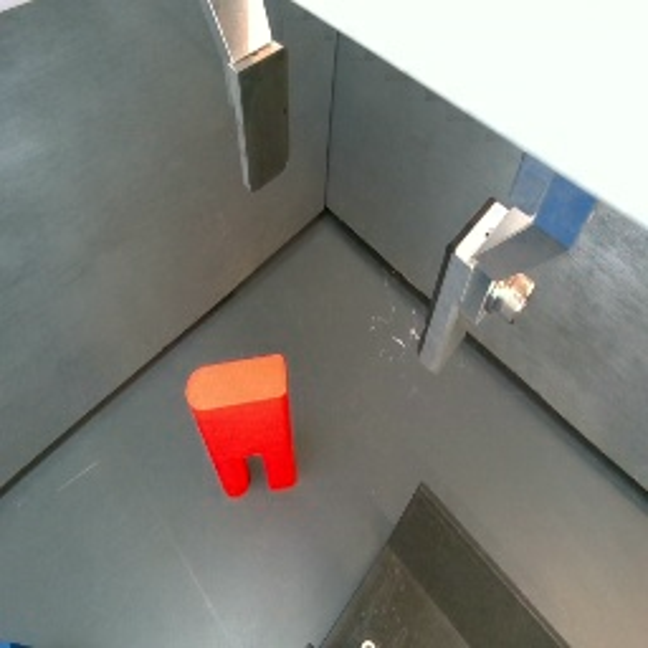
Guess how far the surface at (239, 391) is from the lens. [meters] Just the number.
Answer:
0.207
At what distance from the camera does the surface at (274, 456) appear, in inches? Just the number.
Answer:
9.8
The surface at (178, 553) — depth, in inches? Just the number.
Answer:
10.5
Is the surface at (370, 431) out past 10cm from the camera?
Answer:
Yes
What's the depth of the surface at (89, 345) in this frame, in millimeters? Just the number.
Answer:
302
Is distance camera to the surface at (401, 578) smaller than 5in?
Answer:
No
